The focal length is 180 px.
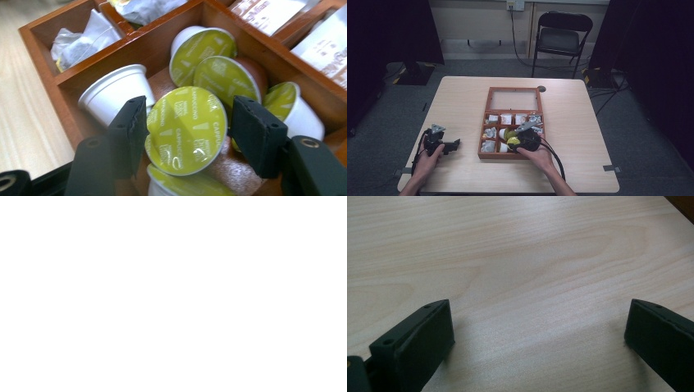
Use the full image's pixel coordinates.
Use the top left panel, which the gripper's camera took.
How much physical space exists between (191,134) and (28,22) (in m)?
0.246

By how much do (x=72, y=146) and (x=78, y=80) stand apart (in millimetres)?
46

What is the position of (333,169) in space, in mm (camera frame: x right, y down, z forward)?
(44, 20, 49)

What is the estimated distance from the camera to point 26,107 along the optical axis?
0.542ft

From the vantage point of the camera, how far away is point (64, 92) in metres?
0.114

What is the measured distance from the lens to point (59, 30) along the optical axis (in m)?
0.150

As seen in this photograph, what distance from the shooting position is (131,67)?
119 millimetres

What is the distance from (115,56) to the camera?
0.124 m

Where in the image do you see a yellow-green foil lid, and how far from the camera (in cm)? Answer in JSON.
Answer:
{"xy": [186, 131], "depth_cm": 10.4}

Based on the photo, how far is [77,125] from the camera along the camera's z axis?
3.84 inches

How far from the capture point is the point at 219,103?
104mm

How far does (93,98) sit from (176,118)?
5.4cm

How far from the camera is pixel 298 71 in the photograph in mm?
106

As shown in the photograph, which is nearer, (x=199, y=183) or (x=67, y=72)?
(x=199, y=183)

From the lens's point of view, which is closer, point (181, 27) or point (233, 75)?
point (233, 75)

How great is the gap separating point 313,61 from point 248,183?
93mm

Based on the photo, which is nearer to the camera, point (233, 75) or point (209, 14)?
point (233, 75)

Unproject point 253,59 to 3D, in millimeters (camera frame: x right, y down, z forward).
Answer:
(57, -27, 129)
